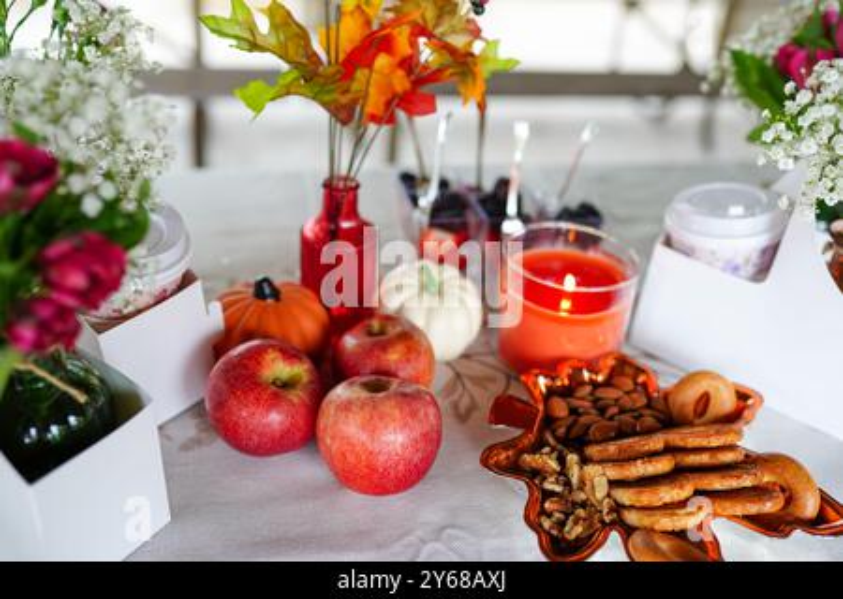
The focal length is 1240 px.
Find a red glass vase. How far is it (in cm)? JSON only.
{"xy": [341, 255], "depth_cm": 91.3}
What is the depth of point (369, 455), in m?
0.779
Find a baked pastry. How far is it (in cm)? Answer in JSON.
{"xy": [664, 442], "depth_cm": 78.9}
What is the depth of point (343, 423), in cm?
78.3
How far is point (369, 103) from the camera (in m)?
0.866
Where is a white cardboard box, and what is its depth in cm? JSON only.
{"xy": [163, 349], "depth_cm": 83.2}
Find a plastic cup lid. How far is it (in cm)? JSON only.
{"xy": [725, 212], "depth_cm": 92.2}
